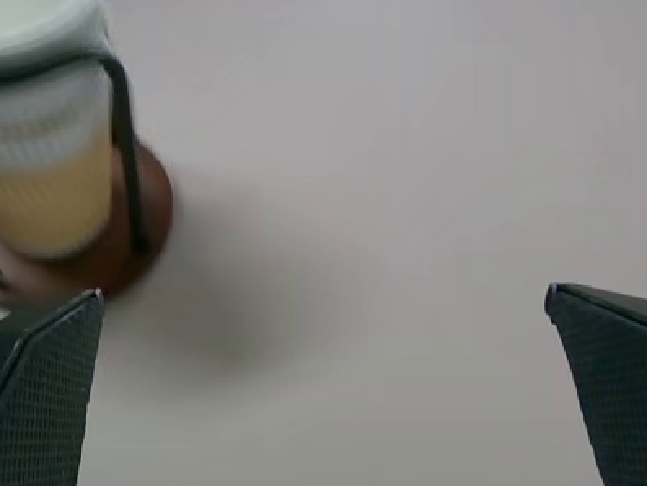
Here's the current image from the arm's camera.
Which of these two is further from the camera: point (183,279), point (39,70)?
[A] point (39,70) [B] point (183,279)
B
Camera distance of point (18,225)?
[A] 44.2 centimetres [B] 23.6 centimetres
B
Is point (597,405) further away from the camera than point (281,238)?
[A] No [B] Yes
A
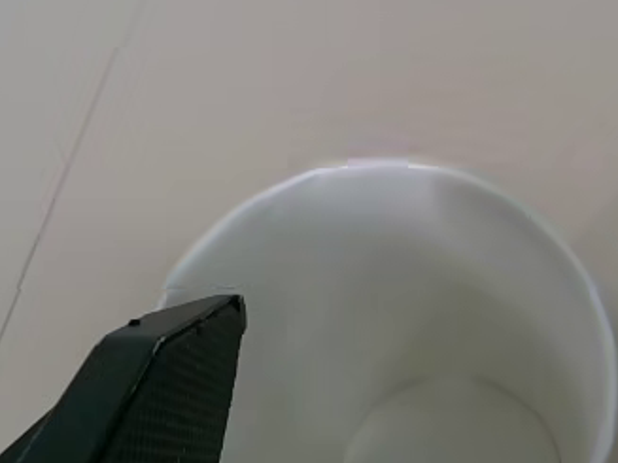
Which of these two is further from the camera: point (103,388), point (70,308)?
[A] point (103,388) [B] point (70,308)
B
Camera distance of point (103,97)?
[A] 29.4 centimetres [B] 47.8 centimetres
A
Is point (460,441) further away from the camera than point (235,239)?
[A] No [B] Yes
B
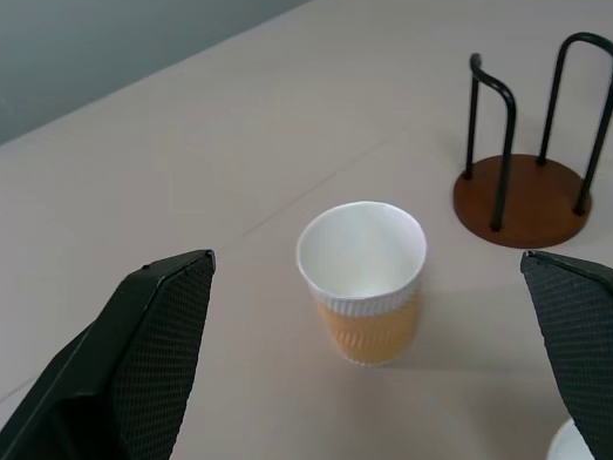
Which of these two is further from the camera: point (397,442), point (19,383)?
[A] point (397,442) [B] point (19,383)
B
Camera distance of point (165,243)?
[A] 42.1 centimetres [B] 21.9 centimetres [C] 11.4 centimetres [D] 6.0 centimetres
A
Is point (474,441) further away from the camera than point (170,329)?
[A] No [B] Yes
B
